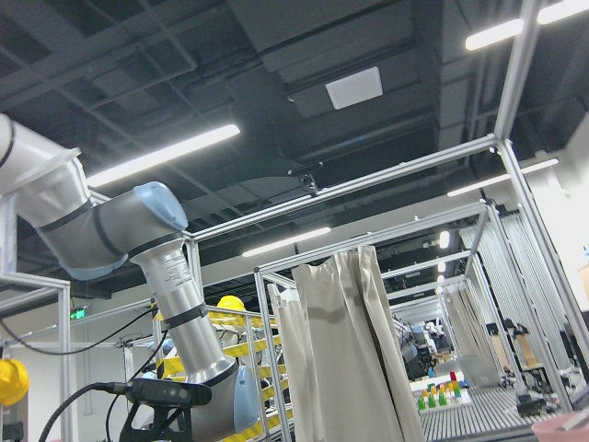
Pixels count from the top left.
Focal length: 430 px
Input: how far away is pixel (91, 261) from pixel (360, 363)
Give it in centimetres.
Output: 134cm or so.
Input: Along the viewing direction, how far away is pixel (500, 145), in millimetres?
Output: Roughly 1361mm from the viewpoint.
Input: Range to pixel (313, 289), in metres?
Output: 2.07m.
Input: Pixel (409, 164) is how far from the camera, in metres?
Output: Roughly 1.44m from the viewpoint.
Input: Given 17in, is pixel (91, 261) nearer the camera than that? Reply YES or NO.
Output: NO
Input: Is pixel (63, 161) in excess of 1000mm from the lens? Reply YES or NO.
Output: NO
